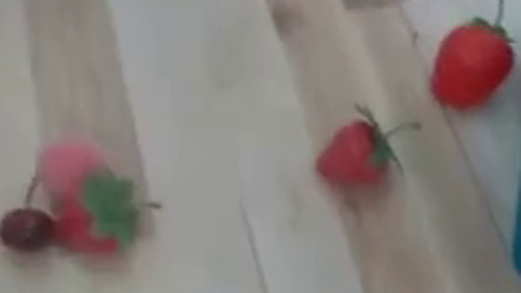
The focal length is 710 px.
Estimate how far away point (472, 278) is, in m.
0.341
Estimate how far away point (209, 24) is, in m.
0.397
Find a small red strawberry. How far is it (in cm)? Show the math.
Pixel: (98, 215)
Opposite edges: (77, 250), (125, 180)
Span in pixels = √((125 - 77)² + (250 - 180)²) = 85 px
True span ≈ 3.8 cm
Distance = focal length · true span / span in pixels = 710 · 3.8 / 85 = 31.7 cm
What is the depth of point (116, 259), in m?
0.330
